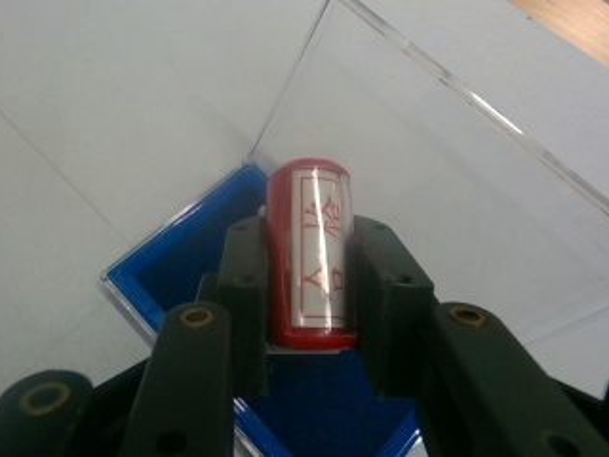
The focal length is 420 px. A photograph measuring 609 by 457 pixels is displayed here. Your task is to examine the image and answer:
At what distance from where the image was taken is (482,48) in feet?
0.914

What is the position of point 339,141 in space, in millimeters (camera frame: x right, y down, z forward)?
(19, -47, 228)

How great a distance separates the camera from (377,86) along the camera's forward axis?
0.774 feet

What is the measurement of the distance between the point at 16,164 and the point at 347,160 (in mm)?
167

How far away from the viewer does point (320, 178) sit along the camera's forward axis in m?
0.101

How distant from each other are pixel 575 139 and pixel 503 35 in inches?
3.34

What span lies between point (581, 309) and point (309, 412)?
0.155 meters

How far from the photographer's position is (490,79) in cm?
27.0

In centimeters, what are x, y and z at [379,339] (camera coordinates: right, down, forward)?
(1.4, 2.1, 7.8)

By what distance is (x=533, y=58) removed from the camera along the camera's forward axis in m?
0.285

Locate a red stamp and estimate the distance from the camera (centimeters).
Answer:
(311,250), 9.3 centimeters

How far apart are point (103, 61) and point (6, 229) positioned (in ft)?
0.346

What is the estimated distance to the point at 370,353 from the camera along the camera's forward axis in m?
0.083

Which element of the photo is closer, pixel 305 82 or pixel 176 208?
pixel 176 208

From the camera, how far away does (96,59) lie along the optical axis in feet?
0.720

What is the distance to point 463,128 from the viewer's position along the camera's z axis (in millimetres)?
228

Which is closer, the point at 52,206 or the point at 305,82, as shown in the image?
the point at 52,206

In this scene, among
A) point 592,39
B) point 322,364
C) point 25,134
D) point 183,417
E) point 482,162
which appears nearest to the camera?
point 183,417
